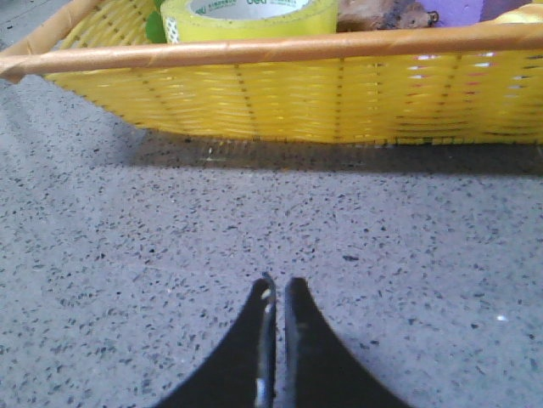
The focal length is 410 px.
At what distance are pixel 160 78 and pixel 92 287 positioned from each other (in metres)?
0.095

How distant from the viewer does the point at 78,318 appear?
6.28 inches

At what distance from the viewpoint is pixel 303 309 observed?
0.093 meters

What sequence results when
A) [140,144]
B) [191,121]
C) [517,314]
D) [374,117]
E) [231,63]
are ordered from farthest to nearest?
[140,144] → [191,121] → [374,117] → [231,63] → [517,314]

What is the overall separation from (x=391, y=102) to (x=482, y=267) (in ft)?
0.264

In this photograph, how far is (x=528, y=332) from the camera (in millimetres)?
142

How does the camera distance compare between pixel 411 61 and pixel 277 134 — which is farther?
pixel 277 134

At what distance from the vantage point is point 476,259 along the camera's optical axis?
16.7cm

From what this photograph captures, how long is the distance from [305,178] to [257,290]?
116 millimetres

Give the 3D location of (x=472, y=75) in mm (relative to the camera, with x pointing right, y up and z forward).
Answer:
(80, 49, 170)

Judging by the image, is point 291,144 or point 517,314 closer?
point 517,314

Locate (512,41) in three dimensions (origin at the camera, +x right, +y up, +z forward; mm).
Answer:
(86, 55, 151)

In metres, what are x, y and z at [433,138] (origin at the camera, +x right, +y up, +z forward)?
(0.082, 0.029, 0.215)

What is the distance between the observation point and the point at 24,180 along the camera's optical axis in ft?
0.749

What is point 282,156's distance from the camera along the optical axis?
9.06 inches

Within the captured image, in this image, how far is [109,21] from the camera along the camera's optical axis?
0.275 meters

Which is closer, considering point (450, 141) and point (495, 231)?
point (495, 231)

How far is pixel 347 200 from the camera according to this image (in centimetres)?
19.9

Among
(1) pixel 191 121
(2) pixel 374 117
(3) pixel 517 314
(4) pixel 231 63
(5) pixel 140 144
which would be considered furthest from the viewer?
(5) pixel 140 144

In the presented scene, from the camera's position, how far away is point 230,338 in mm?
83

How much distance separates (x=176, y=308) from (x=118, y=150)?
4.93 inches

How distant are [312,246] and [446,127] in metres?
0.092

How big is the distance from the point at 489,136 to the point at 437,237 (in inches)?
2.74
